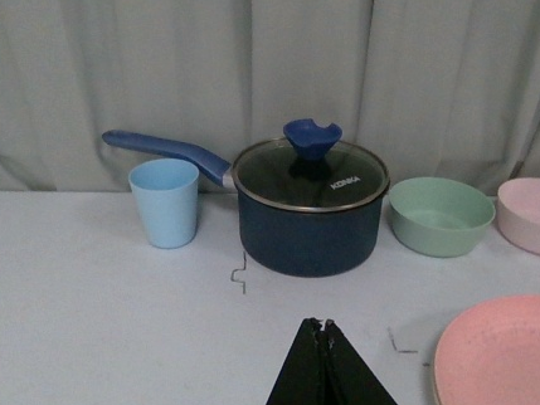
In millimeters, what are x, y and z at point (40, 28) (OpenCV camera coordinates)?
(-245, -186, 535)

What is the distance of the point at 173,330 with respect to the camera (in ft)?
1.540

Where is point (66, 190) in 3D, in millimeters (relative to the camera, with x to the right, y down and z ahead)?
(-280, -16, 685)

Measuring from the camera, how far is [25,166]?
0.663 metres

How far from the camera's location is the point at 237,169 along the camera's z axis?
21.84 inches

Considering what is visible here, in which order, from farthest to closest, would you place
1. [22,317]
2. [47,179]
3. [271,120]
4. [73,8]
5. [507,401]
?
[47,179] → [271,120] → [73,8] → [22,317] → [507,401]

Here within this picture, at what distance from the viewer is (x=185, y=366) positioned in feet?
1.416

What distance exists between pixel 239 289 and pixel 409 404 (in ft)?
0.664

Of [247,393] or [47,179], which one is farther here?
[47,179]

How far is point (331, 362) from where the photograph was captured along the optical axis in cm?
8.3

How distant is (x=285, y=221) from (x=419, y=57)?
0.247m

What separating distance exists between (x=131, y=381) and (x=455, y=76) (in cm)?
47.4

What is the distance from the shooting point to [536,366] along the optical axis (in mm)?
425

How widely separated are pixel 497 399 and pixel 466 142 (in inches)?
13.99

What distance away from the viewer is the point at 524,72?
581 millimetres

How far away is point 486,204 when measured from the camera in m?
0.599

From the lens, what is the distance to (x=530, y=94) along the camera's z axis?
591mm

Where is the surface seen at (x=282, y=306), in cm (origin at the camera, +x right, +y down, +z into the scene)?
(1.2, 10.3, 49.8)

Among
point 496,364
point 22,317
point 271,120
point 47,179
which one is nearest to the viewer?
point 496,364

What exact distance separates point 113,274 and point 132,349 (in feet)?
0.373

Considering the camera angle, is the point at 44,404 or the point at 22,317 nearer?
the point at 44,404

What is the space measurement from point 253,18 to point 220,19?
37 mm

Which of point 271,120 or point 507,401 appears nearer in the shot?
point 507,401
